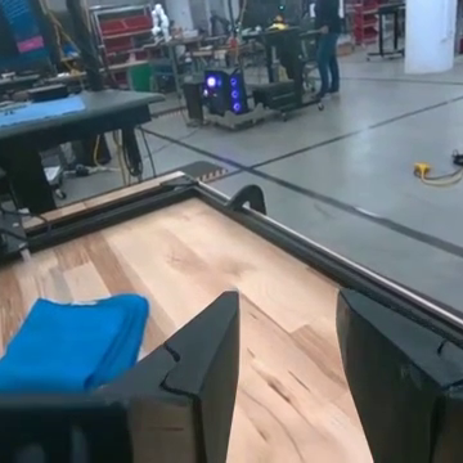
Query: Is the gripper going to be short of the folded blue cloth at [67, 341] even after moving 600 mm in the direction it points?
Result: No.
Query: The gripper needs to line up with the folded blue cloth at [67, 341]; what side-to-side move does that take in mm? No need to be exact. Positive means right.
Result: -205
